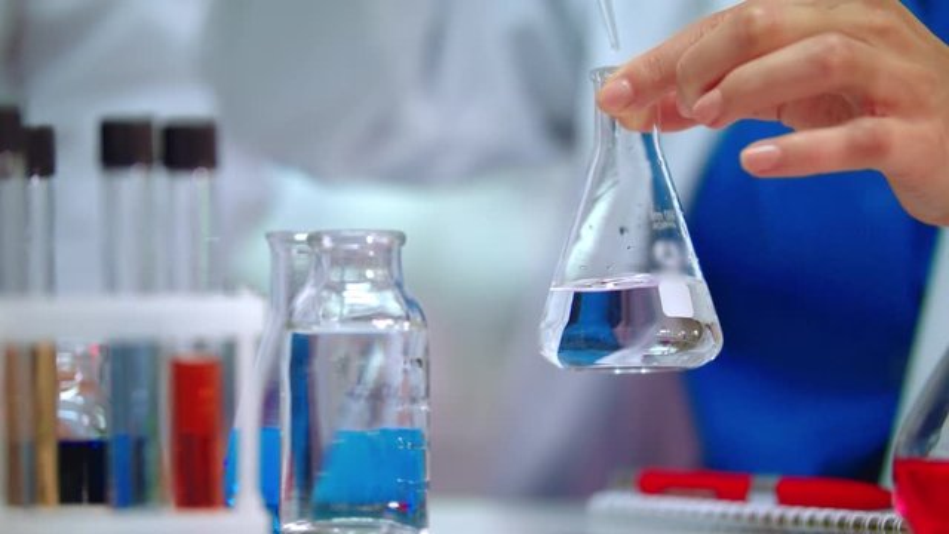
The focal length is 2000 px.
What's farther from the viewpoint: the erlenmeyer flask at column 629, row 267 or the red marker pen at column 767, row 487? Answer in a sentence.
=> Checking the erlenmeyer flask at column 629, row 267 against the red marker pen at column 767, row 487, the farther from the camera turns out to be the red marker pen.
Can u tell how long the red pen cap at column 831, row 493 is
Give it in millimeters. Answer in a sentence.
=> In real life, the red pen cap at column 831, row 493 is about 51 millimeters long.
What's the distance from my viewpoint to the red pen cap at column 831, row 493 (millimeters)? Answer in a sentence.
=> In camera coordinates, the red pen cap at column 831, row 493 has a depth of 855 millimeters.
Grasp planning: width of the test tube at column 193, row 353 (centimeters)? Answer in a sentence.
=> Side to side, the width of the test tube at column 193, row 353 is about 1.5 centimeters.
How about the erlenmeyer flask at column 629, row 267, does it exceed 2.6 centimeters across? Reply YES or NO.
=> YES
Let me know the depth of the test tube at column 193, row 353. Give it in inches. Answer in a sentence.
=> Measured from the camera, the test tube at column 193, row 353 is 28.3 inches away.
